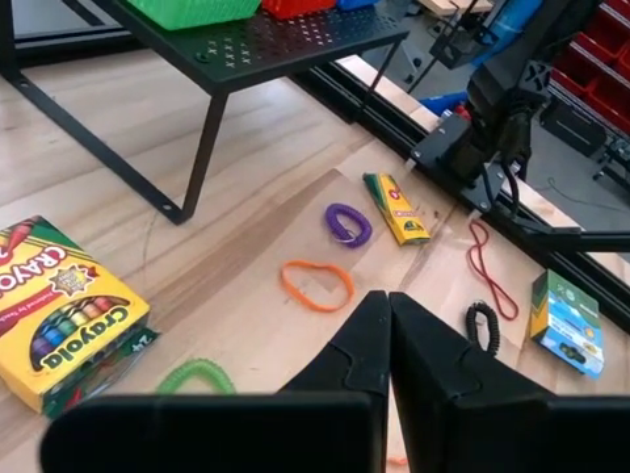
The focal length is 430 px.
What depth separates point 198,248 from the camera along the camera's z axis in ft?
1.140

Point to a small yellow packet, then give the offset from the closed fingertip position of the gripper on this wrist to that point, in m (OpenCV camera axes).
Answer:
[395, 209], offset (0.070, -0.049, 0.354)

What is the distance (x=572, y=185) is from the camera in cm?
284.9

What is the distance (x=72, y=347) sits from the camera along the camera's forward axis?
242 mm

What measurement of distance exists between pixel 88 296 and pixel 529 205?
1.929 feet

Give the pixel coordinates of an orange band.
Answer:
(318, 284)

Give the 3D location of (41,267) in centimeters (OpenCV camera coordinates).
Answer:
(-16.1, 1.8, 26.3)

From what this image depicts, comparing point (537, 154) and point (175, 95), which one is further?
point (537, 154)

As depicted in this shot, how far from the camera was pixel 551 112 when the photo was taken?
333.0cm

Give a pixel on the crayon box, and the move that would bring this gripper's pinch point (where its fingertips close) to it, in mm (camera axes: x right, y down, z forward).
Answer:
(33, 306), offset (-175, 19, 139)

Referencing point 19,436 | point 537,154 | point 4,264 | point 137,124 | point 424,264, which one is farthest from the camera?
point 537,154

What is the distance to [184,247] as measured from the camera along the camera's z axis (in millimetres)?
344

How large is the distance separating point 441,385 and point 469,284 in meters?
0.419

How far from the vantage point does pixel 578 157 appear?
330.8cm

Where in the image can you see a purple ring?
(347, 225)

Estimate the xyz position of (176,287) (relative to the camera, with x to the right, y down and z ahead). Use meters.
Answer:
(-0.100, 0.037, 0.319)

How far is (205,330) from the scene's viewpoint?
0.305 meters

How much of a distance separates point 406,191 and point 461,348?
0.463m

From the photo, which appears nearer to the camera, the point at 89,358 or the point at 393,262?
the point at 89,358

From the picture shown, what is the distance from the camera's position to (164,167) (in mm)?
391

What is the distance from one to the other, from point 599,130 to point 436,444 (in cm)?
399.8
